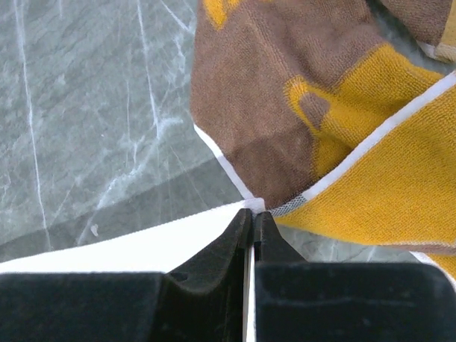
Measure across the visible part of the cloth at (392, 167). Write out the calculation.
True span ≈ 9.6 cm
Opposite edges: (353, 241), (443, 76)
Span in pixels = √((443 - 353)² + (241 - 76)²) = 188 px
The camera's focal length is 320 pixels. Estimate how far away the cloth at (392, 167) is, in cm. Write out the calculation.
Distance from the camera = focal length × true span / span in pixels = 320 × 9.6 / 188 = 16.3 cm
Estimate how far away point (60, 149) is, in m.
0.26
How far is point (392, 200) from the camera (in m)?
0.17
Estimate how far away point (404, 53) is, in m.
0.19
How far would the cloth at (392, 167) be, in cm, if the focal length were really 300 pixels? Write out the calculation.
Distance from the camera = focal length × true span / span in pixels = 300 × 9.6 / 188 = 15.3 cm
